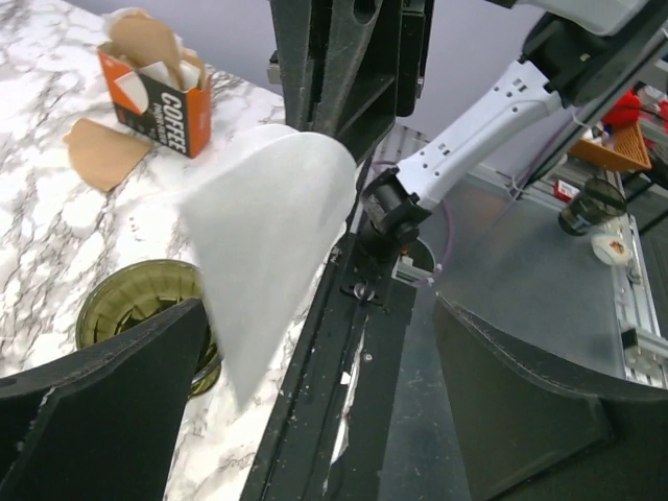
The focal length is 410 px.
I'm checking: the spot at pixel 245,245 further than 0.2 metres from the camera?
No
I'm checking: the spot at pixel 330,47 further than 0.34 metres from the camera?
No
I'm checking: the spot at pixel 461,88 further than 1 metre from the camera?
No
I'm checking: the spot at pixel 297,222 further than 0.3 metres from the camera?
No
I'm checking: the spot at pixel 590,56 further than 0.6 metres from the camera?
No
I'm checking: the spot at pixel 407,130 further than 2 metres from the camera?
No
